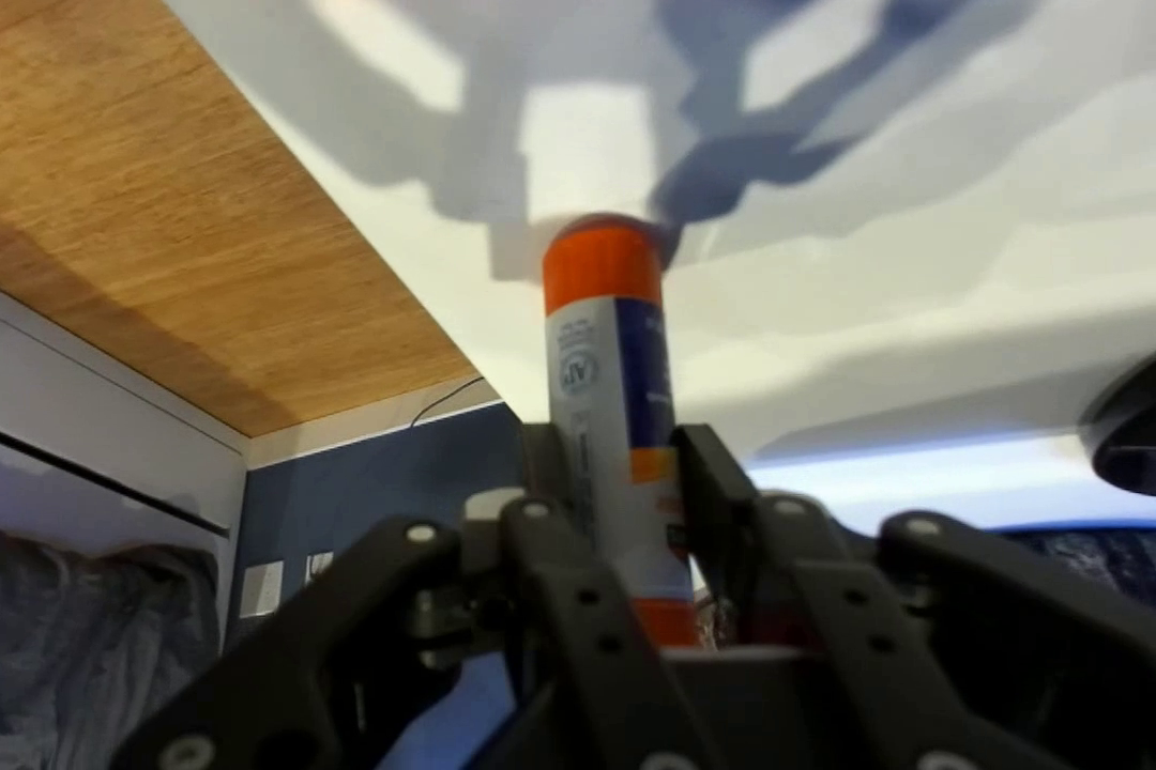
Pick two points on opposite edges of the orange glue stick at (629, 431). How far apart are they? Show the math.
Real size ~ 2.3 cm
Endpoints: (558, 437), (673, 428)
Size in the image = sqrt((673 - 558)**2 + (437 - 428)**2) = 115 px
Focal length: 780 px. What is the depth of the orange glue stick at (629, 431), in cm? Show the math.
Distance from the camera = focal length * real size / size in the image = 780 * 2.3 / 115 = 15.6 cm
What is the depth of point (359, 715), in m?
0.100
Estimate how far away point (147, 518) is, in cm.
161.1
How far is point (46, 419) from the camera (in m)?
1.449
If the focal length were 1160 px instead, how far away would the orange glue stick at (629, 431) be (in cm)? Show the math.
Distance from the camera = focal length * real size / size in the image = 1160 * 2.3 / 115 = 23.2 cm
